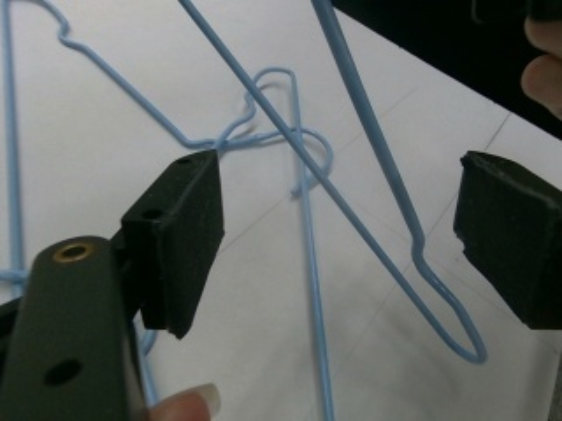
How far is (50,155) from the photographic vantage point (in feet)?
0.804

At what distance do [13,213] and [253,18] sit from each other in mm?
295

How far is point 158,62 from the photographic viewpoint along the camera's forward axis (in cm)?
32.3

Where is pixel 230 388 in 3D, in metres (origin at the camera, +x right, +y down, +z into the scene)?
(-0.023, 0.084, 0.182)

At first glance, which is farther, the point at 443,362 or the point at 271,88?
the point at 271,88

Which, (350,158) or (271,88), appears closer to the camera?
(350,158)

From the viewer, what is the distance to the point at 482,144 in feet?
1.120

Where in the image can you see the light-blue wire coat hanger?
(403, 197)

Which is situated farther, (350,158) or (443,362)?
(350,158)

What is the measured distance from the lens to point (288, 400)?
0.183 meters

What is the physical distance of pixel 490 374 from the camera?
8.18 inches

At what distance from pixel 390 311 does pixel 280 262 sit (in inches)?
2.84

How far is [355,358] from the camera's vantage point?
7.89 inches

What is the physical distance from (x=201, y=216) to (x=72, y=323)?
4.2 centimetres

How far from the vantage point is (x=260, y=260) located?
0.227m

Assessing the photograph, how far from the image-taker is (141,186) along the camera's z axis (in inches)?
9.57

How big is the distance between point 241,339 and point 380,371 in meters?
0.075

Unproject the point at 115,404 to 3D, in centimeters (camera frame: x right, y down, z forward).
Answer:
(-1.9, 2.3, 4.6)
